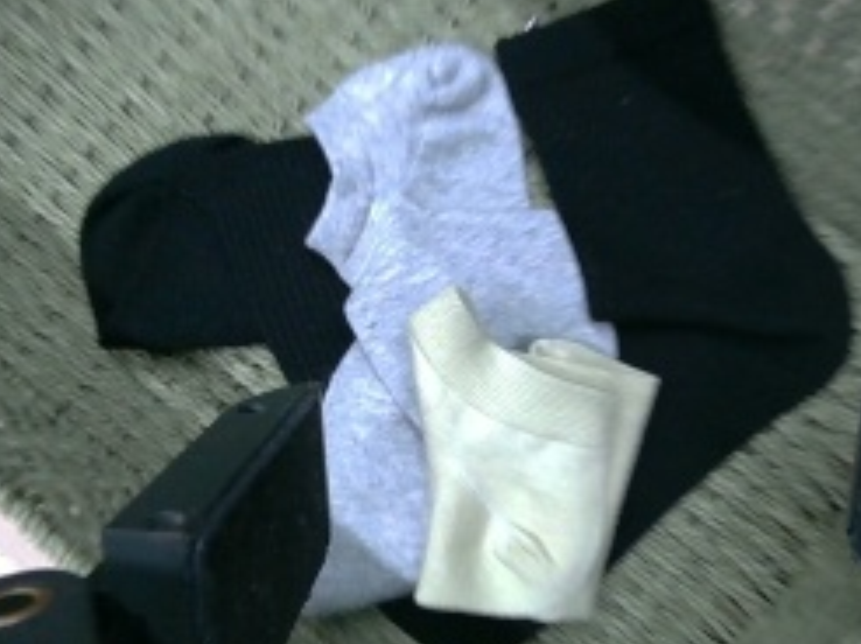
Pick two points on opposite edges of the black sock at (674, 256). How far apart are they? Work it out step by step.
Actual size ≈ 7.4 cm
Opposite edges: (585, 277), (807, 227)
Apparent size = √((807 − 585)² + (277 − 227)²) = 228 px
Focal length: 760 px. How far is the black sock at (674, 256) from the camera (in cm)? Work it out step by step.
Distance = focal length × actual size ÷ apparent size = 760 × 7.4 ÷ 228 = 24.7 cm
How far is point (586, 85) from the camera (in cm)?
25.4
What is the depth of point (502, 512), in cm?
22.1
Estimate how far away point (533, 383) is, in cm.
21.5
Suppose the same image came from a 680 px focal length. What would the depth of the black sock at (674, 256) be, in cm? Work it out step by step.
Distance = focal length × actual size ÷ apparent size = 680 × 7.4 ÷ 228 = 22.1 cm
